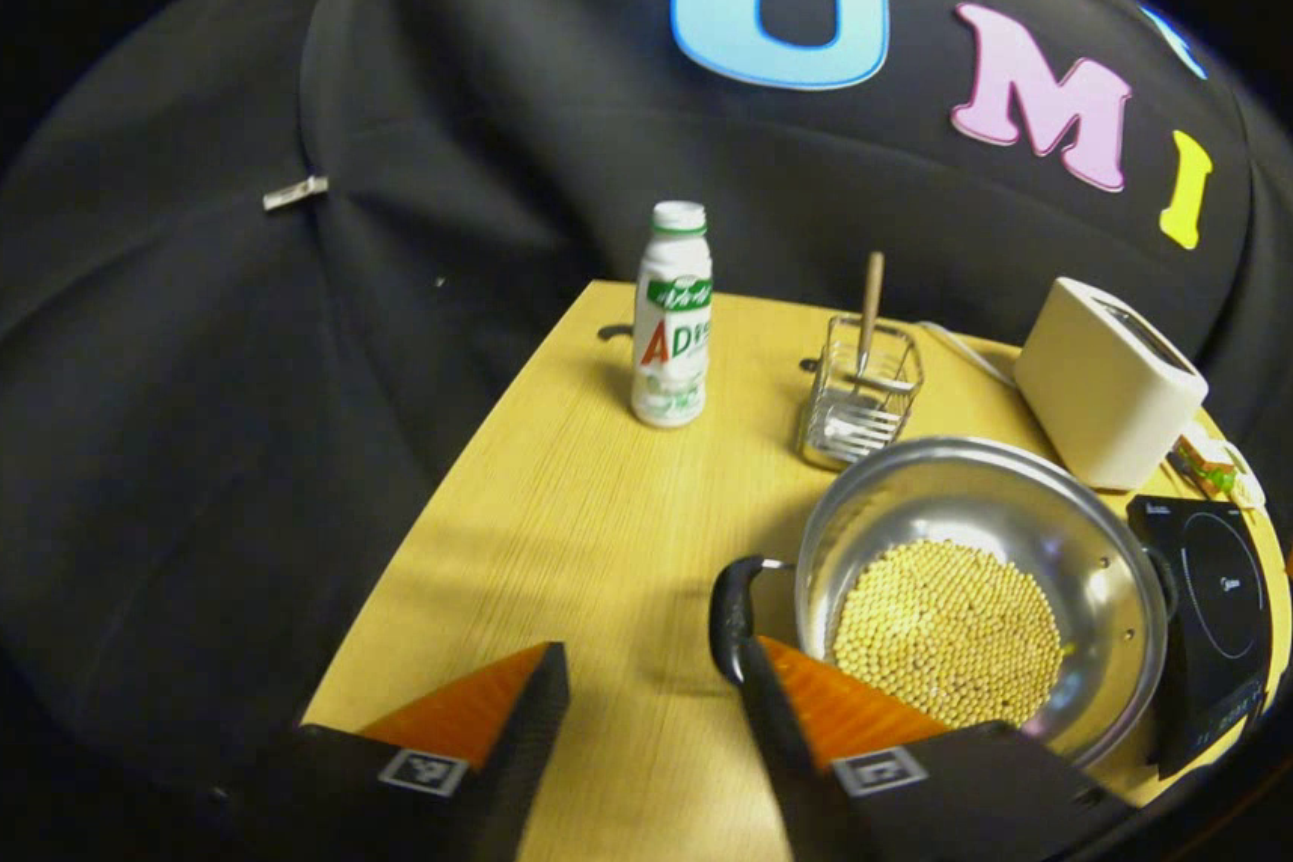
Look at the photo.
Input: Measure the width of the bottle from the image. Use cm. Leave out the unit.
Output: 5.4
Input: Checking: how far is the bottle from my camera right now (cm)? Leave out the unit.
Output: 33.2
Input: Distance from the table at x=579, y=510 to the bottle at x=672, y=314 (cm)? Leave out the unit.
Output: 16.8
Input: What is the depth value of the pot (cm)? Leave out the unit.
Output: 28.0
